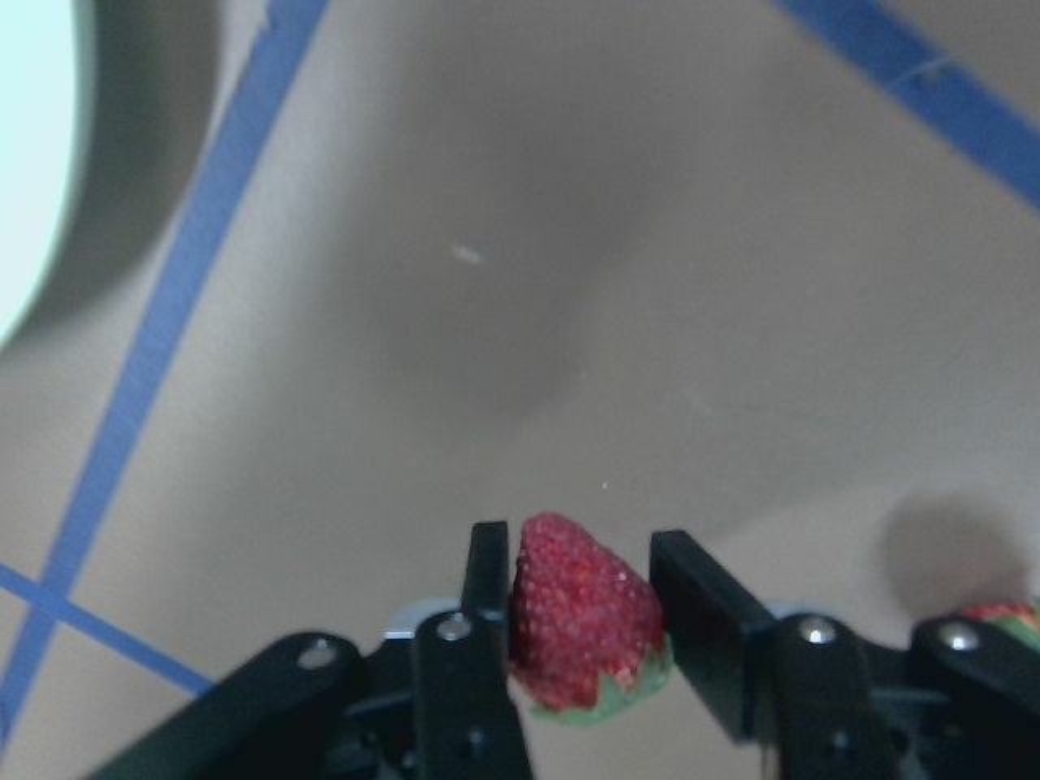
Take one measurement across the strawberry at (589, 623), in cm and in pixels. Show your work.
Physical size ~ 3.3 cm
Endpoints: (589, 533), (589, 722)
Apparent size = 722 - 533 = 189 px
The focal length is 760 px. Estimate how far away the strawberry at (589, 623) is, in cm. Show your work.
Depth = focal length * physical size / apparent size = 760 * 3.3 / 189 = 13.3 cm
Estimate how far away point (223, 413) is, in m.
0.172
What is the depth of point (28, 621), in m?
0.216
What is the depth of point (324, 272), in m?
0.153
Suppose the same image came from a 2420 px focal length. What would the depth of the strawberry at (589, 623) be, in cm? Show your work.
Depth = focal length * physical size / apparent size = 2420 * 3.3 / 189 = 42.3 cm
